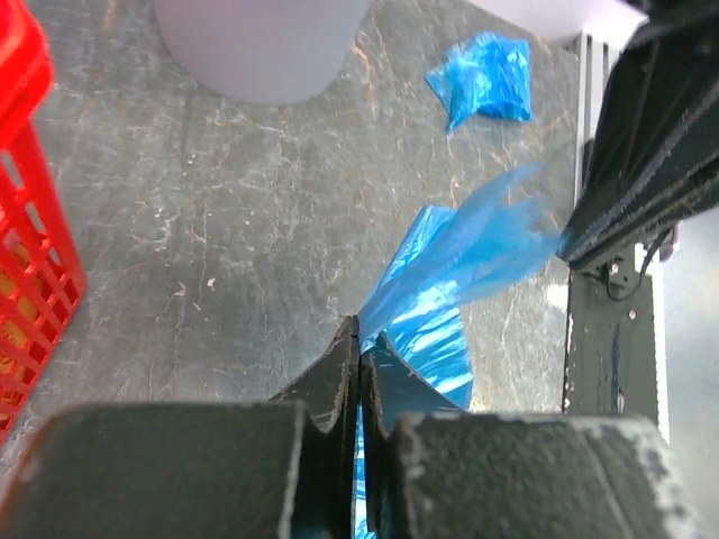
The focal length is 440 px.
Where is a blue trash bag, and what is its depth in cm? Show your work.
Position in the image: (485, 78)
Endpoints: (473, 37), (485, 115)
Size in the image = sqrt((485 - 473)**2 + (115 - 37)**2) = 79 px
Real size ~ 9.9 cm
Distance from the camera = focal length * real size / size in the image = 440 * 9.9 / 79 = 55.1 cm
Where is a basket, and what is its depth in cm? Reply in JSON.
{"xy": [43, 283], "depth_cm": 25.0}
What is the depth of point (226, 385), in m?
0.35
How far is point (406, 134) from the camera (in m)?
0.49
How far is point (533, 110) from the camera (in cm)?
56.8
